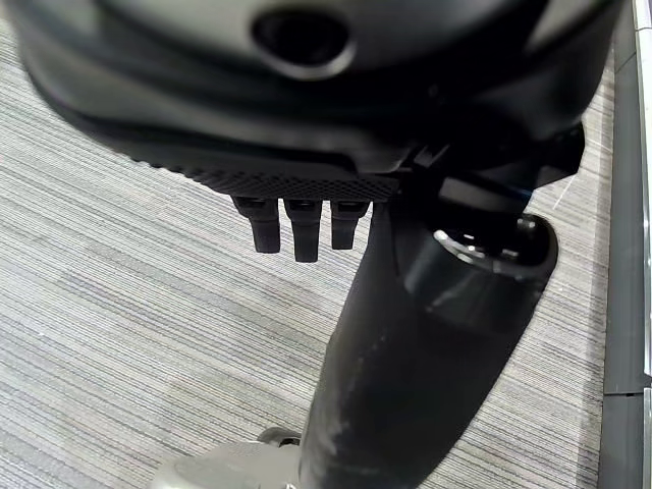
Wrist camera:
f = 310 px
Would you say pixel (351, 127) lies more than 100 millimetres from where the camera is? no
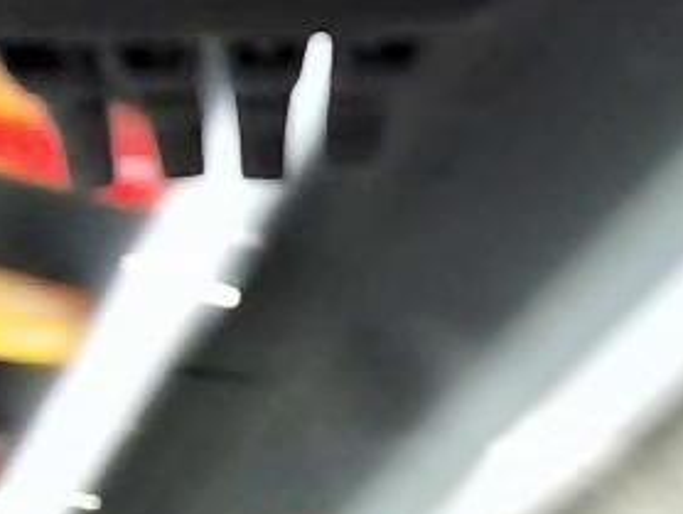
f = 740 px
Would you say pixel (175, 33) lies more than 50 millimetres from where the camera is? yes
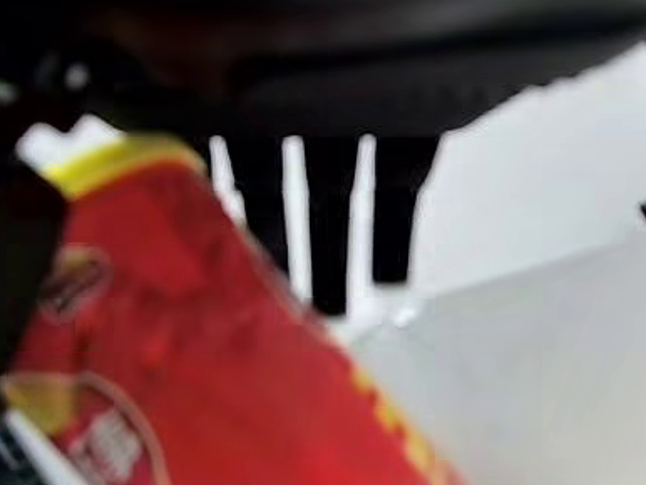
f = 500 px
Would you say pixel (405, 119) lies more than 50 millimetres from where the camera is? yes
